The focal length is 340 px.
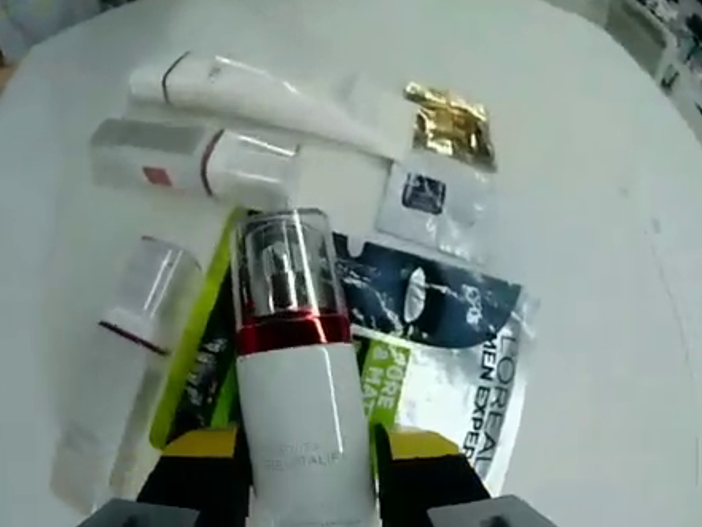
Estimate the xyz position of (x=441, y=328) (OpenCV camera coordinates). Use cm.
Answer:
(4.0, 2.8, 14.4)

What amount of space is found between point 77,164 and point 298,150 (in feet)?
0.491

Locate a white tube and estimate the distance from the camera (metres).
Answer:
[263, 96], 0.171 metres

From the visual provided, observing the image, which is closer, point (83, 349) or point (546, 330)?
point (83, 349)

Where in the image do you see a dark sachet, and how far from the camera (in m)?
(454, 327), 0.144 m

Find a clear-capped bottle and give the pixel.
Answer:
[136, 311]

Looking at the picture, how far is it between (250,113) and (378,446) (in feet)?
0.585

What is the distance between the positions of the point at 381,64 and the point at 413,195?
12.9 centimetres

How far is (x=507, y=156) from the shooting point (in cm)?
20.5

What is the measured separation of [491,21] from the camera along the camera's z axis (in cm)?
31.8

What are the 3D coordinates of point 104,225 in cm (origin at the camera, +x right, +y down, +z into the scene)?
(-13.3, -2.3, 14.7)

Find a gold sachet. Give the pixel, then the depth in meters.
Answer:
(451, 121), 0.207 meters

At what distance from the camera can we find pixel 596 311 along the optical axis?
168 millimetres

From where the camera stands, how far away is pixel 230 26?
238mm

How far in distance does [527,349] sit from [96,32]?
0.496 metres

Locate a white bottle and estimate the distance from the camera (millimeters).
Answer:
(300,403), 90 millimeters

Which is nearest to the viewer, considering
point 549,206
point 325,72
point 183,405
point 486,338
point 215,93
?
point 183,405

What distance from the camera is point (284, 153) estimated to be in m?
0.154

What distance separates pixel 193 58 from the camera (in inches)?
6.62

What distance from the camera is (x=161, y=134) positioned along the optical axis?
5.55 inches

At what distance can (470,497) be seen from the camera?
0.208 ft

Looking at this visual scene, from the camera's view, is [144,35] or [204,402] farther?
[144,35]
